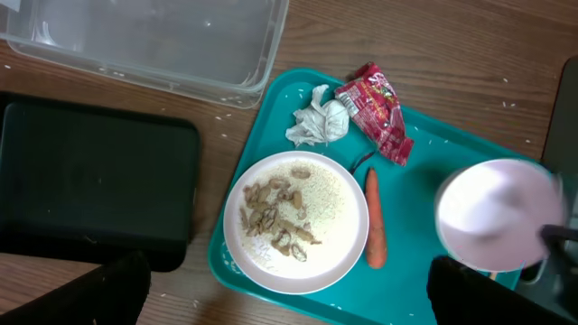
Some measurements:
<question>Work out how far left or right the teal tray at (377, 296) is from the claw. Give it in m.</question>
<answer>Maybe 0.123 m to the right.</answer>
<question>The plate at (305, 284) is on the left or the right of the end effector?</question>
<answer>Right, no doubt.</answer>
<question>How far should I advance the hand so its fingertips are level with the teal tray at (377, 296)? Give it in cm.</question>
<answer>21.3 cm.</answer>
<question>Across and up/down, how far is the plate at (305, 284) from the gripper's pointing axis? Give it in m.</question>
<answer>Move the gripper 0.021 m to the right and 0.242 m down.</answer>
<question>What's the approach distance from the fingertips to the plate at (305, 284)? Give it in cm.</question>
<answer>That'd be 20.6 cm.</answer>
